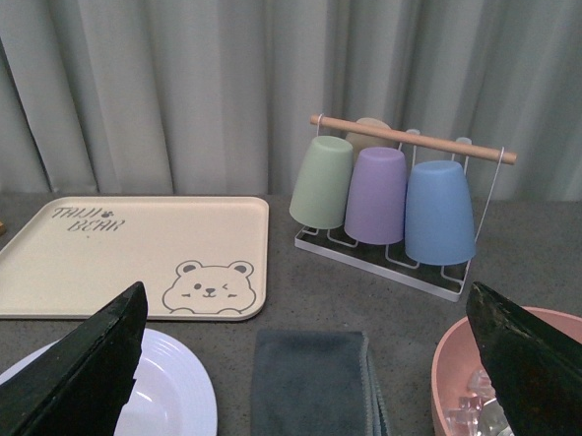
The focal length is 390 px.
measured depth of the grey cloth at <313, 379> (inches):
15
jaw tip to the plate at <171, 401> distance (inches):
12
L/R of the grey cloth at <313, 379> w.r.t. gripper:
right
wrist cam up-down from the gripper's centerline to the grey cloth at <313, 379> (inches; count down as positive):
10
